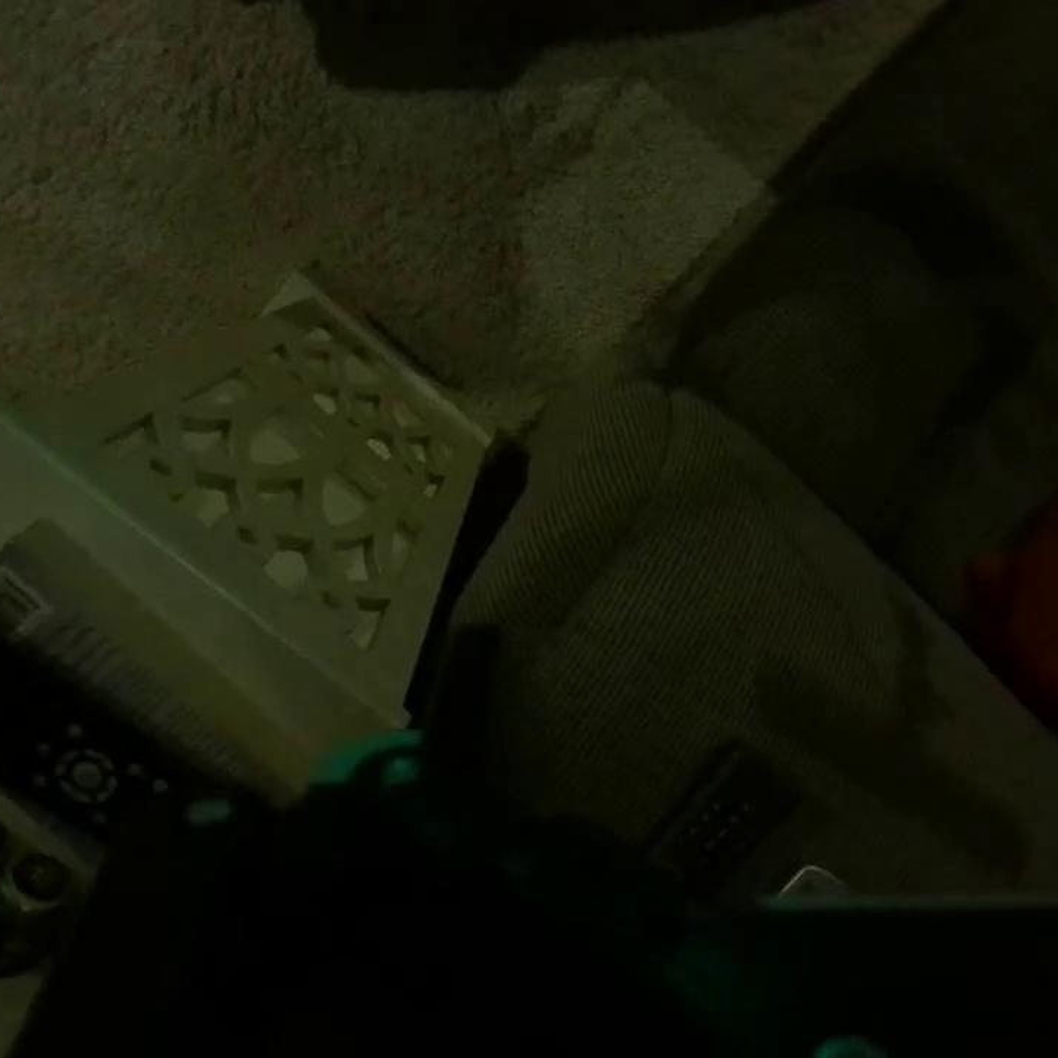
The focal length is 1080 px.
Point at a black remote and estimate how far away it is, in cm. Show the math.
Pixel: (725, 814)
Opposite edges: (684, 791), (756, 849)
Apparent size = √((756 − 684)² + (849 − 791)²) = 92 px
True size ≈ 5.2 cm
Depth = focal length × true size ÷ apparent size = 1080 × 5.2 ÷ 92 = 61.0 cm
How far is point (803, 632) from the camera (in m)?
0.670
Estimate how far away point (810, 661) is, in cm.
66.4
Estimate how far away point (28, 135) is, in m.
1.153
